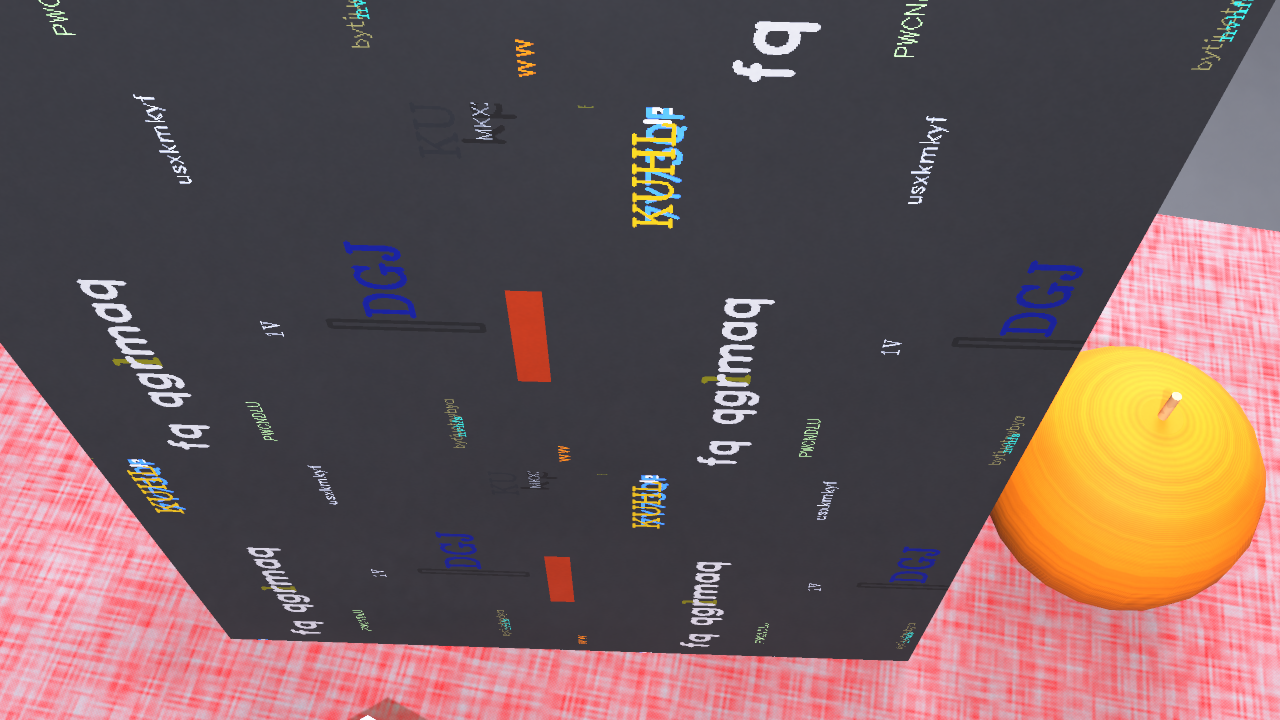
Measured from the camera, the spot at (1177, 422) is 32.2 cm away.
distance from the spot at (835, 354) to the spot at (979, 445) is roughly 4.6 cm
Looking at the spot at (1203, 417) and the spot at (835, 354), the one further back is the spot at (1203, 417).
